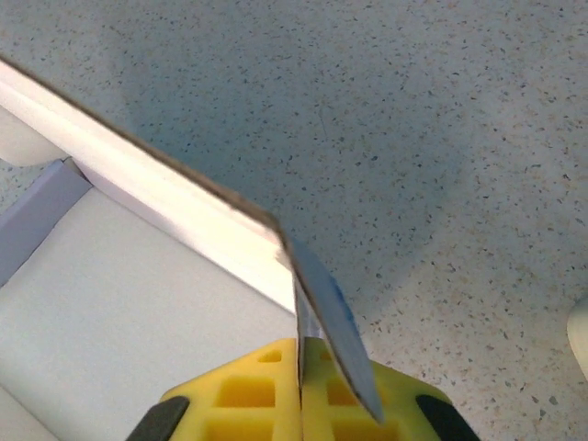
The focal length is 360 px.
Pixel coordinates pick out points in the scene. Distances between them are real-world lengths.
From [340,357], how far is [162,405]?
34 millimetres

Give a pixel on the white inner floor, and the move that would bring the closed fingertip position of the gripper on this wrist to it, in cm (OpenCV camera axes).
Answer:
(120,304), offset (-11.3, 1.7, 13.5)

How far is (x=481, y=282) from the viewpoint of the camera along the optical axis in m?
0.211

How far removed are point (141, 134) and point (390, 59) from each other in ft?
0.645

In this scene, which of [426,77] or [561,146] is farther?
[426,77]

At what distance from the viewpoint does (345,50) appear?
0.906ft

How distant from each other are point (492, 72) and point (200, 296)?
0.256 metres

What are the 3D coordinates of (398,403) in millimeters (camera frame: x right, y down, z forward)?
(17, 30, 61)

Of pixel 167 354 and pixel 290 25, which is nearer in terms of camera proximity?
pixel 167 354

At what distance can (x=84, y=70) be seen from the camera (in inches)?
11.68

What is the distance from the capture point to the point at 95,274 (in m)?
0.235

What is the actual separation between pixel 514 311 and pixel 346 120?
16.1 cm

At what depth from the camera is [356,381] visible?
6.6cm

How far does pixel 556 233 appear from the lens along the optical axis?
21.6 cm

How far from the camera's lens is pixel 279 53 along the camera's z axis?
0.923 feet

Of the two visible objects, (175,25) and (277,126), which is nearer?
(277,126)

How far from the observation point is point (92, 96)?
286 mm

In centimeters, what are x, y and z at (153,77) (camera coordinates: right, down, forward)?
(-11.3, -11.8, 28.6)
